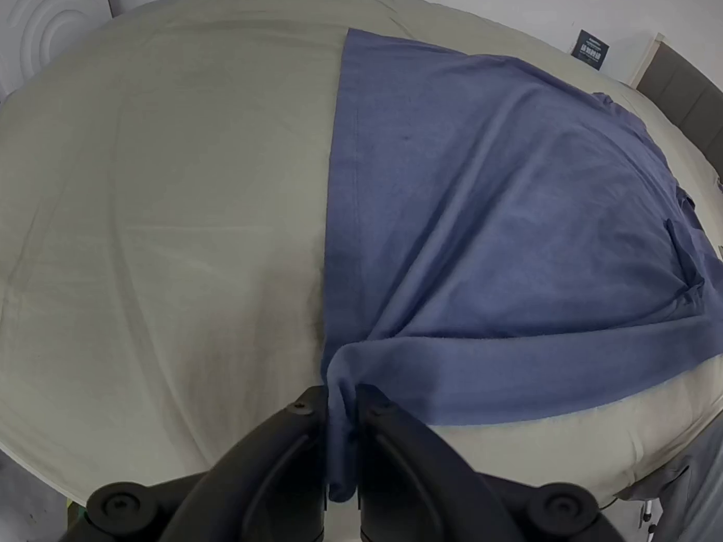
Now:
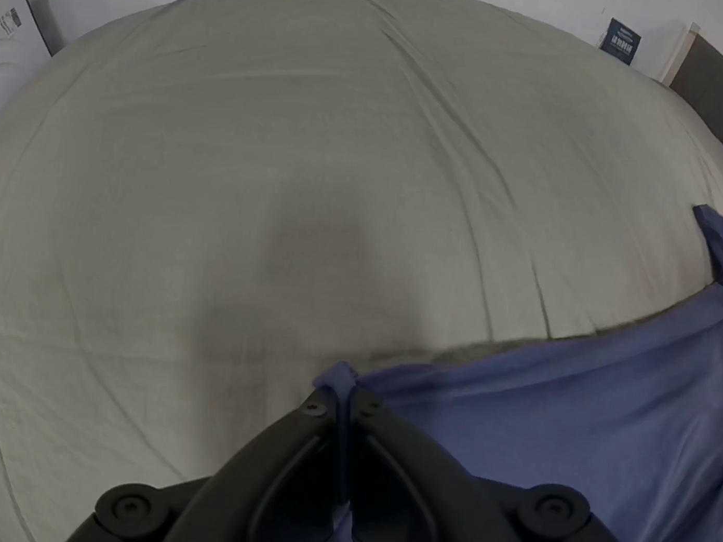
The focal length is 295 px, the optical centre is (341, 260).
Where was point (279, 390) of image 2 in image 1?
[340, 90]
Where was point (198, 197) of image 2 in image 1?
[298, 50]
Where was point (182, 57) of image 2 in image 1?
[264, 13]
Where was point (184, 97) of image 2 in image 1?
[277, 26]
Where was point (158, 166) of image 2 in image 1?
[271, 43]
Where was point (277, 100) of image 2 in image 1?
[332, 31]
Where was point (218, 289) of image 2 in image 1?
[312, 69]
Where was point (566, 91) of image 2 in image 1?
[506, 53]
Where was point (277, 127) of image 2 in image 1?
[334, 38]
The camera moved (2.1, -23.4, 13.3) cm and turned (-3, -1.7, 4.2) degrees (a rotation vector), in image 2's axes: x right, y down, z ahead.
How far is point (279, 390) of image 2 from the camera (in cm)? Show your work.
In image 1: (340, 90)
Lens distortion: too large to triangulate
Estimated depth ~ 11.5 cm
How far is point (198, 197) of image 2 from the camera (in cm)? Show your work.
In image 1: (298, 50)
Lens distortion: too large to triangulate
Estimated depth ~ 15.9 cm
